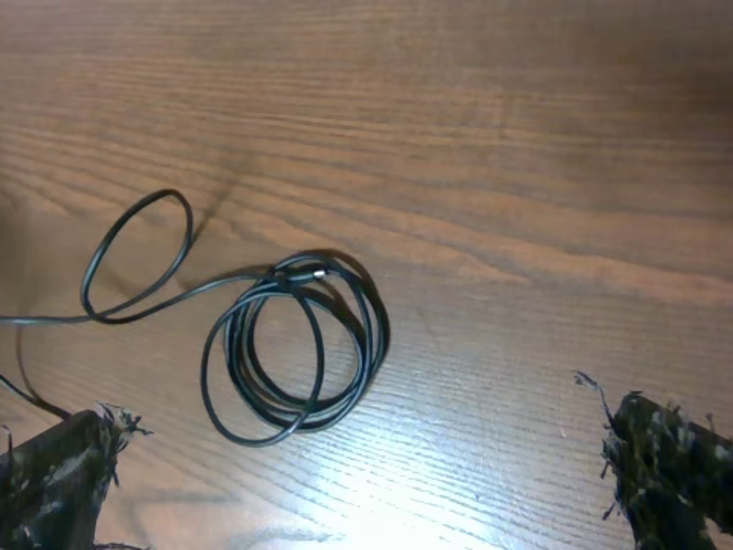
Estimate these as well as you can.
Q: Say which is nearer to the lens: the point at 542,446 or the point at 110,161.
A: The point at 542,446.
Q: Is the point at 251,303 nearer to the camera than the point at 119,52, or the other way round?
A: The point at 251,303 is closest.
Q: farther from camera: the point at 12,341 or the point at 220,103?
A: Probably the point at 12,341.
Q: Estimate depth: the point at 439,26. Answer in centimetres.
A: Roughly 31.6 centimeters from the viewpoint.
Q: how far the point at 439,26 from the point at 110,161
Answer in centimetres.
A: Just about 27.8 centimeters.
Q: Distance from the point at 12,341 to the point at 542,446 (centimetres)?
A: approx 43.7 centimeters
